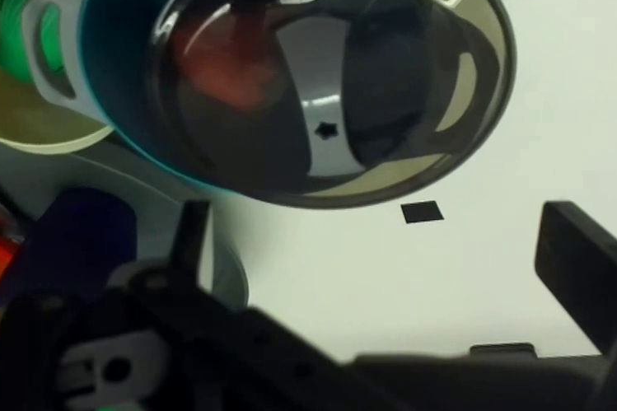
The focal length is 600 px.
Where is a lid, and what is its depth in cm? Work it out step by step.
Pixel: (330, 67)
Edges: (149, 65), (513, 65)
Span in pixels = 513 - 149 = 364 px
True span ≈ 10.5 cm
Depth = focal length × true span / span in pixels = 600 × 10.5 / 364 = 17.3 cm
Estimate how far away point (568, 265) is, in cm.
14.2
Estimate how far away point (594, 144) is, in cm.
30.5
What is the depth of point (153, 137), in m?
0.21
